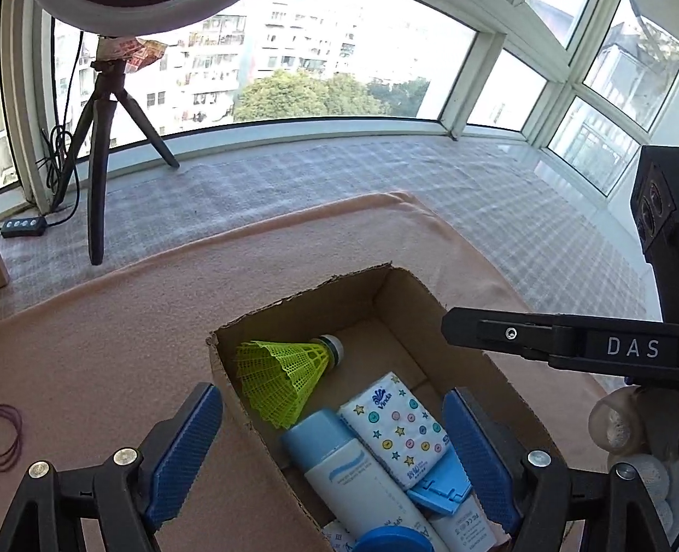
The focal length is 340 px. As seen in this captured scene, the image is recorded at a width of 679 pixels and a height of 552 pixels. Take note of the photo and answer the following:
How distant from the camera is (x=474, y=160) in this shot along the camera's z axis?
724 mm

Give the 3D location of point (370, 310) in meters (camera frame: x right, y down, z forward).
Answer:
(0.028, 0.031, 0.304)

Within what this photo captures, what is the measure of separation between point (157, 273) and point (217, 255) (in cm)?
6.0

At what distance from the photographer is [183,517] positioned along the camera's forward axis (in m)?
0.156

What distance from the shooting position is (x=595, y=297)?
485 millimetres

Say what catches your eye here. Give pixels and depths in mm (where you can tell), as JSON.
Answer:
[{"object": "rubber bands", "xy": [1, 436]}, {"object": "cardboard box", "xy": [424, 315], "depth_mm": 274}]

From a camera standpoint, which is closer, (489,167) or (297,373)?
(297,373)

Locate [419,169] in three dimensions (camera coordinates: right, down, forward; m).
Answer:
(0.145, -0.193, 0.582)

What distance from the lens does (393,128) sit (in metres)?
0.664

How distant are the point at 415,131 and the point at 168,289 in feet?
2.094

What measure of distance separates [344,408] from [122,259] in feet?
0.810

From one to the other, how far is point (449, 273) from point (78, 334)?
0.398m

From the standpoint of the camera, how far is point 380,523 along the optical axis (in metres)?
0.157

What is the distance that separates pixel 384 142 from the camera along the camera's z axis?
625 millimetres

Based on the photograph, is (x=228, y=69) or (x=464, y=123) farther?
(x=464, y=123)

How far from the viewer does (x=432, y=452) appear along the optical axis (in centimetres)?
19.8

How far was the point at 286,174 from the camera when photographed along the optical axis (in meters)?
0.450

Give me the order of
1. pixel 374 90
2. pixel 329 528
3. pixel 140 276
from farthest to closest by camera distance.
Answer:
pixel 374 90
pixel 140 276
pixel 329 528
